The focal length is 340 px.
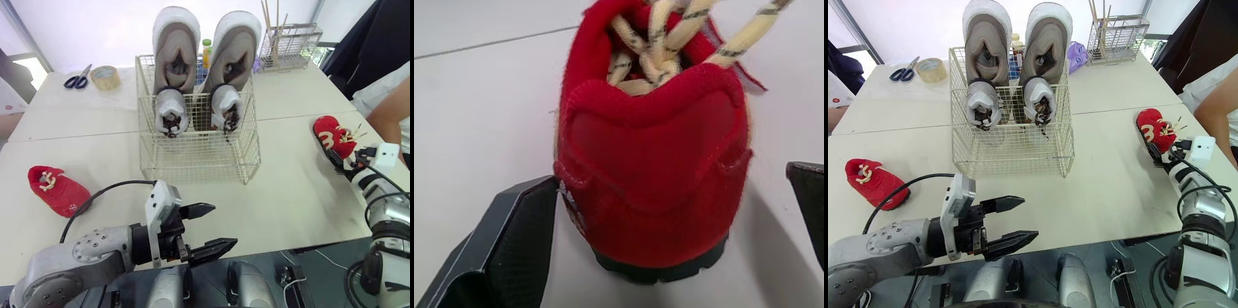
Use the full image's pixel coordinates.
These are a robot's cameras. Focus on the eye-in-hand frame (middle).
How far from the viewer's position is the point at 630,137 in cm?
7.5

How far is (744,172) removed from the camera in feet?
0.307

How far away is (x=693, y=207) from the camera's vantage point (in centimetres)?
8.5

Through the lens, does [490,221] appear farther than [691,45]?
No

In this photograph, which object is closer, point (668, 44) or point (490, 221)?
point (490, 221)

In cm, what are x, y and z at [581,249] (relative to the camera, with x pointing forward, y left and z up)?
(11.2, 1.2, -3.2)

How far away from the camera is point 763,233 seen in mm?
109

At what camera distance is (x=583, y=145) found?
0.268 feet

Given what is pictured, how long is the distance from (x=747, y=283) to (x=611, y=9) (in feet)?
0.312

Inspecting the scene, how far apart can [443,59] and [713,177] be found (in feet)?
0.593

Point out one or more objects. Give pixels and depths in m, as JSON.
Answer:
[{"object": "red fabric shoe", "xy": [653, 181], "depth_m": 0.077}]

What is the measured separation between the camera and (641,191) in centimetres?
7.9

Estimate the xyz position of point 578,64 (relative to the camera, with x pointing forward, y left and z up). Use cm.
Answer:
(9.9, 1.2, 2.6)

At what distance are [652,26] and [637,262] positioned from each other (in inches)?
2.73

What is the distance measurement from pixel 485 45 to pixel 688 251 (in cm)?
17.7

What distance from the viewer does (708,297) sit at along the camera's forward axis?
0.097 meters

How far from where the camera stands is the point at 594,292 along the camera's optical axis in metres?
0.101
